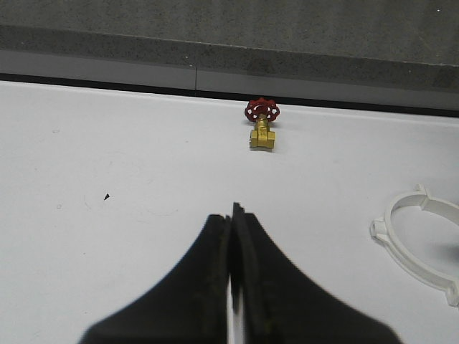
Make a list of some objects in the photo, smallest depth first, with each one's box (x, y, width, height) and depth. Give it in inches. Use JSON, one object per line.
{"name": "white plastic ring", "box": [370, 184, 89, 123], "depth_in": 15.7}
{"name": "brass valve", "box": [245, 97, 35, 52], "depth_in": 20.7}

